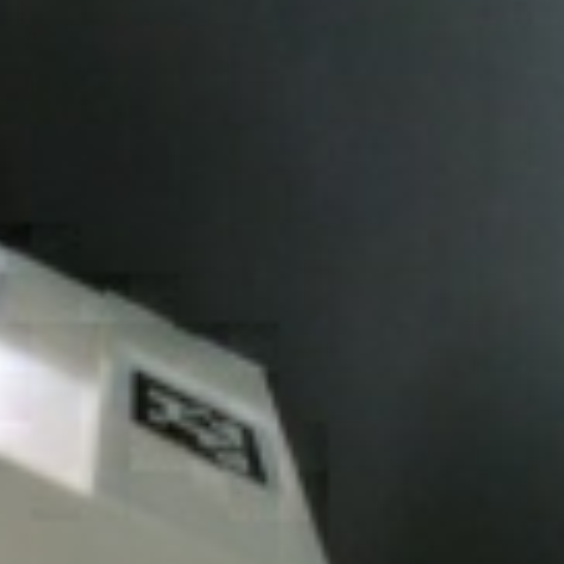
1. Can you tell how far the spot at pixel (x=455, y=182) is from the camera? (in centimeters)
19.9 cm.
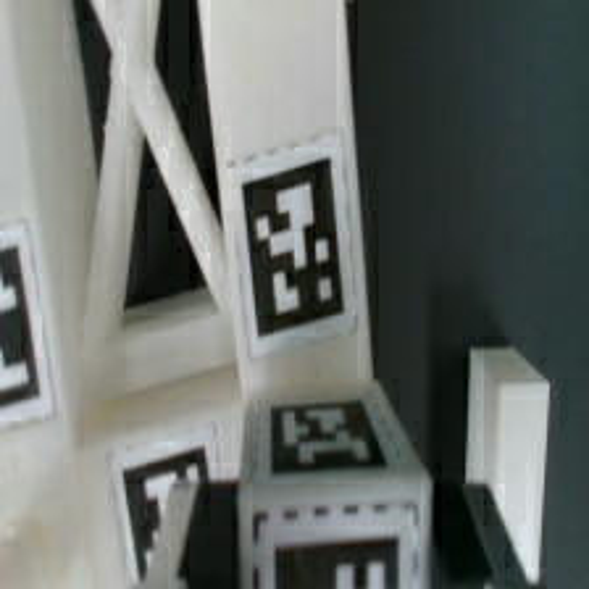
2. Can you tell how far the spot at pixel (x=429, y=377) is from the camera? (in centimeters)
20.1 cm.
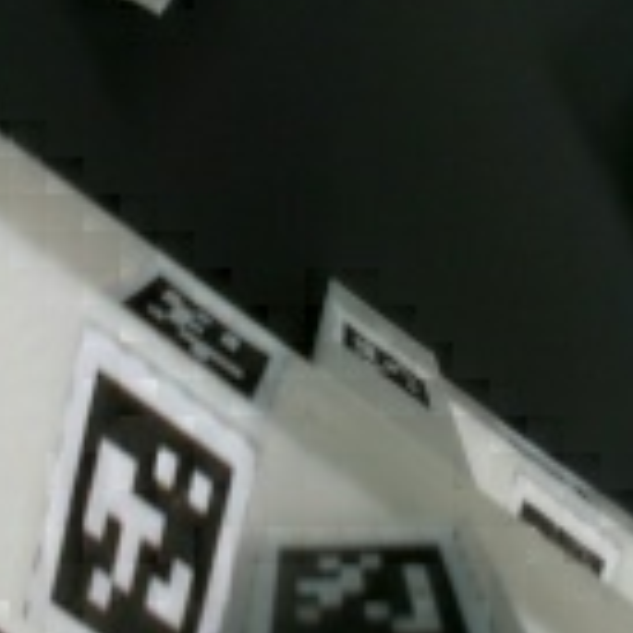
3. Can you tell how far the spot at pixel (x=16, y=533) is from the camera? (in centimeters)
9.8 cm.
